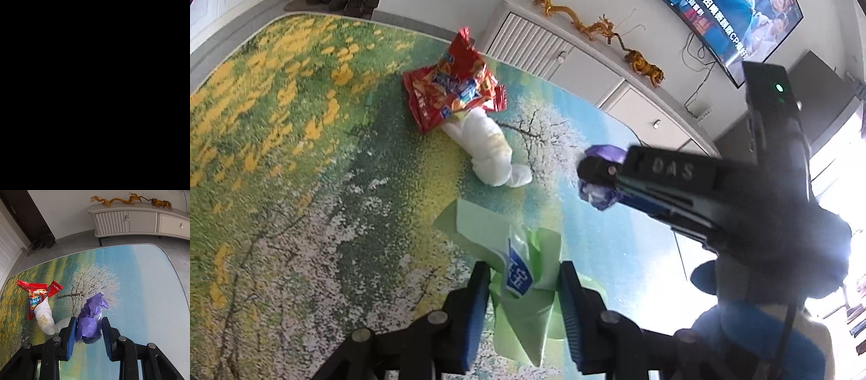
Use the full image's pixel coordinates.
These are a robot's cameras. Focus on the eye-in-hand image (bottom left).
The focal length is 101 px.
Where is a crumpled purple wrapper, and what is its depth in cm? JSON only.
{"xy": [89, 326], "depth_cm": 9.8}
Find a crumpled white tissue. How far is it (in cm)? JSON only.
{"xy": [45, 318], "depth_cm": 15.2}
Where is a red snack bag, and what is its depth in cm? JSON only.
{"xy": [38, 293], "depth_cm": 17.0}
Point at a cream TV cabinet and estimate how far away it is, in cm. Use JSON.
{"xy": [148, 222], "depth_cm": 62.1}
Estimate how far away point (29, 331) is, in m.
0.18
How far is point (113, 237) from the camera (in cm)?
100.0
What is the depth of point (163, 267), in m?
0.16
